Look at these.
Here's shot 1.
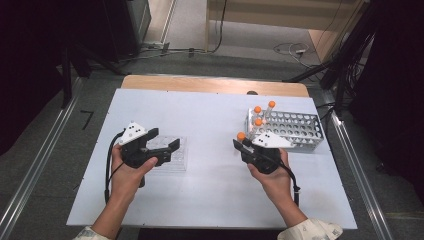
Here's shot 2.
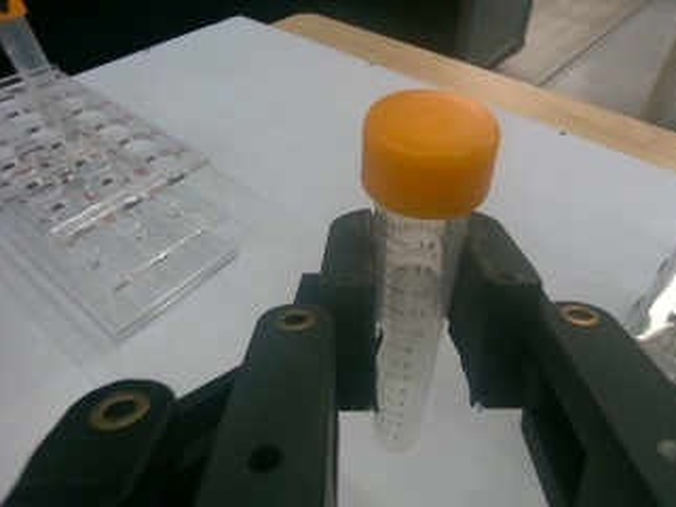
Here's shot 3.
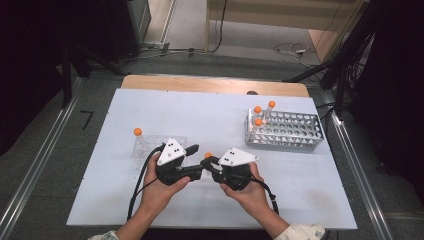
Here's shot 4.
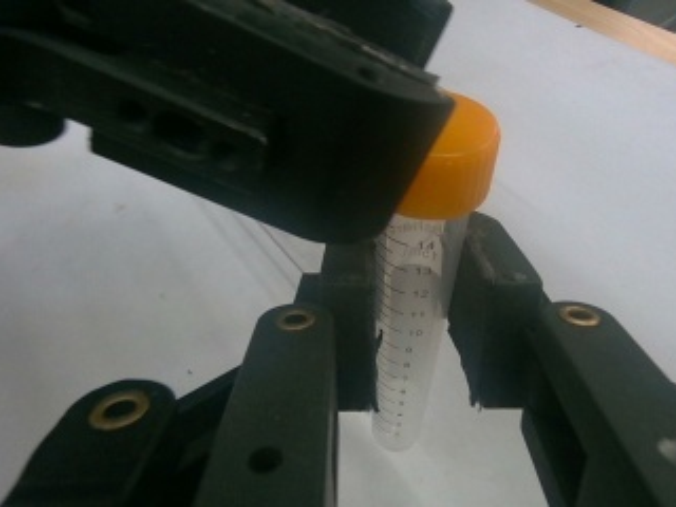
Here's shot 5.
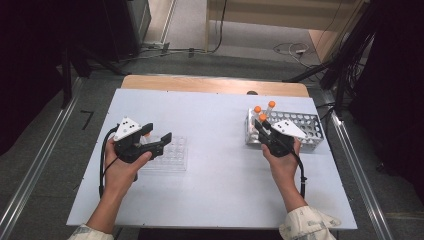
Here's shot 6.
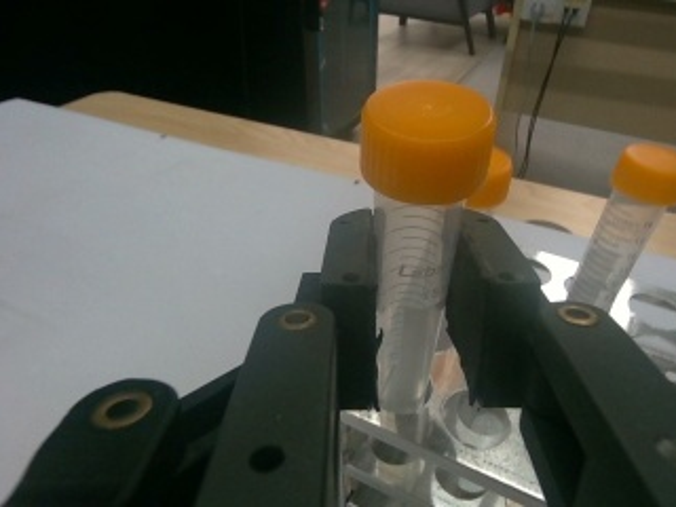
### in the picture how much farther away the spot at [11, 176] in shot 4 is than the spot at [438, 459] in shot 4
About 0.116 m

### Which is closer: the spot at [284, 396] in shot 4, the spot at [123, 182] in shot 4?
The spot at [284, 396] in shot 4

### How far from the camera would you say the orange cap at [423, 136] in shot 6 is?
About 0.057 m

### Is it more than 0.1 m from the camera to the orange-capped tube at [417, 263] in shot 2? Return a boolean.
False

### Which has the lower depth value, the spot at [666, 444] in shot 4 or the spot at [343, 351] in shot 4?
The spot at [666, 444] in shot 4

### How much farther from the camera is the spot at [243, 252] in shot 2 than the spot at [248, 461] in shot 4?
0.235 m

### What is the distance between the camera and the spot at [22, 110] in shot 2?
About 0.273 m

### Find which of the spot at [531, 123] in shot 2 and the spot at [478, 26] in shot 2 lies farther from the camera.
The spot at [478, 26] in shot 2

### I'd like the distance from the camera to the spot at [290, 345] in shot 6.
About 0.066 m

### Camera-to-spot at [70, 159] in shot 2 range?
About 0.238 m

